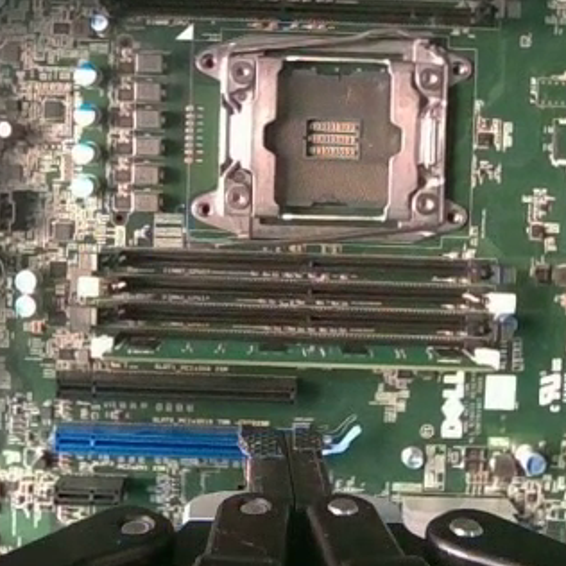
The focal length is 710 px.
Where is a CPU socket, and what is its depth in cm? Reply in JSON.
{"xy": [334, 122], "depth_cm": 26.8}
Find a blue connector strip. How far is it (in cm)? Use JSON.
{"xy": [79, 439], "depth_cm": 26.5}
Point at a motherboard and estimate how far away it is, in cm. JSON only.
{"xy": [291, 153], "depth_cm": 26.8}
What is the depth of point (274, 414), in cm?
27.4
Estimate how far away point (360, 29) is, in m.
0.268
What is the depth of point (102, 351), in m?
0.251
